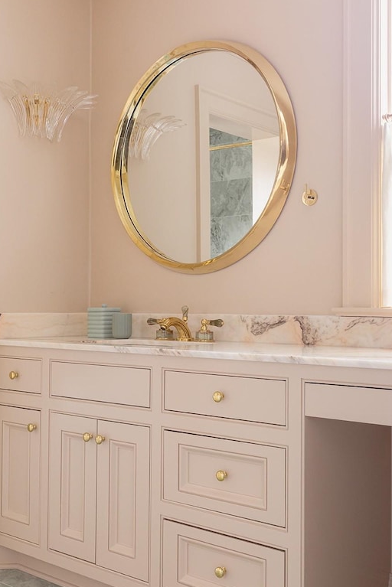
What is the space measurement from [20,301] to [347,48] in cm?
157

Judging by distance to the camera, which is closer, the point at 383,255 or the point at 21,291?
the point at 383,255

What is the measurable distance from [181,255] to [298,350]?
0.82 m

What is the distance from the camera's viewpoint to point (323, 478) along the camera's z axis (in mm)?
1772

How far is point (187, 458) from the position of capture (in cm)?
197

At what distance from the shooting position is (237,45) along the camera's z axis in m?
2.53

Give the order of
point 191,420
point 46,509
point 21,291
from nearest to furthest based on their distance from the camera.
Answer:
point 191,420 < point 46,509 < point 21,291

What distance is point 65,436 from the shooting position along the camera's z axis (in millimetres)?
2331

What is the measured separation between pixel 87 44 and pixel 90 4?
0.62ft

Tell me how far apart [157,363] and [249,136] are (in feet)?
3.12

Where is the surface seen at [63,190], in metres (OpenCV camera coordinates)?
(-0.58, -0.45, 2.99)

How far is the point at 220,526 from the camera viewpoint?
1864 millimetres

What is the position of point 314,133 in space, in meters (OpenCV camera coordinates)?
(0.40, -0.55, 2.33)

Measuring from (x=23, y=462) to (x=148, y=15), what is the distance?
1.88m

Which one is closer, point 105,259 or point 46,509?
point 46,509

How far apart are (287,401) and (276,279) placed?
29.4 inches

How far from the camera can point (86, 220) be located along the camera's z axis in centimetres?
308

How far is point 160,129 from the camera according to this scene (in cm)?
280

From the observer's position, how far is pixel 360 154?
220 cm

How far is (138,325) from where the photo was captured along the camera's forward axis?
9.36 ft

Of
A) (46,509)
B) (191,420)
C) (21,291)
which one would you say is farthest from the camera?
(21,291)

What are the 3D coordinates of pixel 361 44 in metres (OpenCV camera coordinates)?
(0.53, -0.80, 2.21)
